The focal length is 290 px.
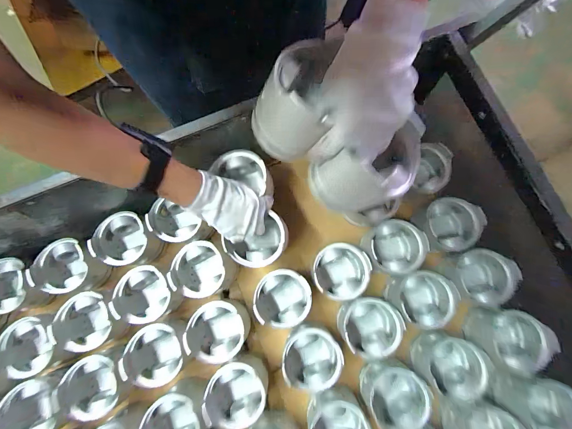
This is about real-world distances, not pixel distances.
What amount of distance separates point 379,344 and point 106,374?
550 millimetres

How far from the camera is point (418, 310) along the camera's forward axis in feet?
1.856

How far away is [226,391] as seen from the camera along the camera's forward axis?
544mm

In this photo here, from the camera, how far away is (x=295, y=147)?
0.351 meters

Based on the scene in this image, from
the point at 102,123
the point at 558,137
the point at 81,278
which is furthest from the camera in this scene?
the point at 558,137

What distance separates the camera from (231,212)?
0.443 meters

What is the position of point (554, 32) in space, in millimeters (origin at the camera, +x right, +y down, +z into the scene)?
(1396, -944, 1511)

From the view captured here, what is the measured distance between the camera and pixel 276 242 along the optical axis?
0.551 m

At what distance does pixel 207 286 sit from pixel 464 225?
53.2 cm

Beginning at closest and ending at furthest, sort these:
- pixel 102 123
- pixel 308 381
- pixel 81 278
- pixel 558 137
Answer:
pixel 102 123 → pixel 308 381 → pixel 81 278 → pixel 558 137

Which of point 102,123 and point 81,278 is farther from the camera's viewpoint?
point 81,278

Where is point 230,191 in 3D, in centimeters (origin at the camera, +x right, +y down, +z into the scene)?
(-8.5, -3.6, 44.4)

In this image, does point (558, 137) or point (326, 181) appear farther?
point (558, 137)

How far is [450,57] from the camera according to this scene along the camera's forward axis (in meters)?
0.492

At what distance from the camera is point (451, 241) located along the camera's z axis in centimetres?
60.2

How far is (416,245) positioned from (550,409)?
38.2 cm

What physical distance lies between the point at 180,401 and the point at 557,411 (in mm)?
683

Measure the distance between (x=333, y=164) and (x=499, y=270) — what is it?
441 mm

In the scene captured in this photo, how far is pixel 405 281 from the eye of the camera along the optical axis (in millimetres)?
544

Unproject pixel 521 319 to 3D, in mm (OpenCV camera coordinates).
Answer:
(425, 189, 525)

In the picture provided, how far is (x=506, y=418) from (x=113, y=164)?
73.9 centimetres

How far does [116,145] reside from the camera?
324 mm

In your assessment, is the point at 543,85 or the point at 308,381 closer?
the point at 308,381
